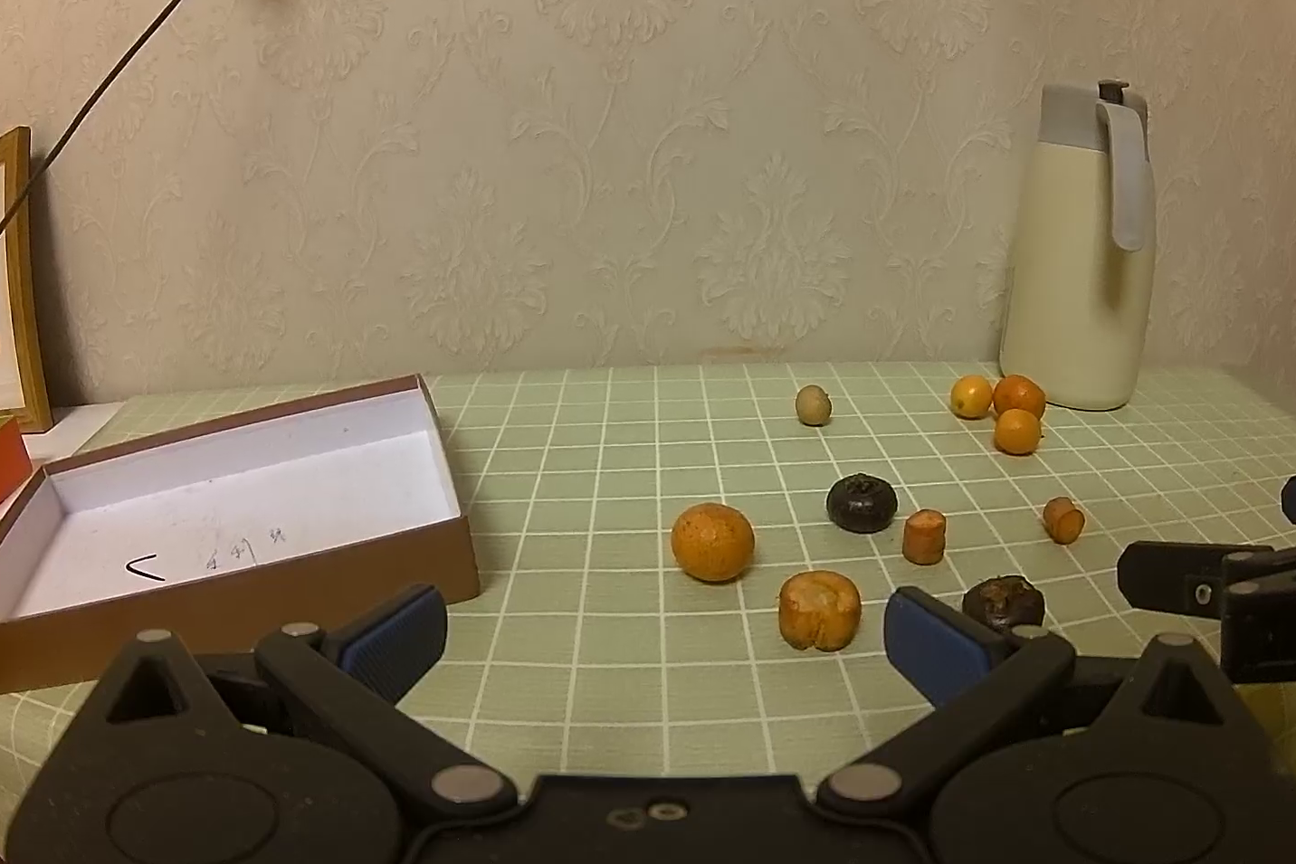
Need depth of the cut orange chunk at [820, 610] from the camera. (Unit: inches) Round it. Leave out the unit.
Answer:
11
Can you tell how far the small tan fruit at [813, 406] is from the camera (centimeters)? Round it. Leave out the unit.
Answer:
47
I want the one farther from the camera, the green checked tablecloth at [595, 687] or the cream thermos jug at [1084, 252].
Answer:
cream thermos jug
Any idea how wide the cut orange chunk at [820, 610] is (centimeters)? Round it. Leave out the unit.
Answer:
4
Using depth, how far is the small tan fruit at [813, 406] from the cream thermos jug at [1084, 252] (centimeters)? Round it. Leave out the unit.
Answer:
25
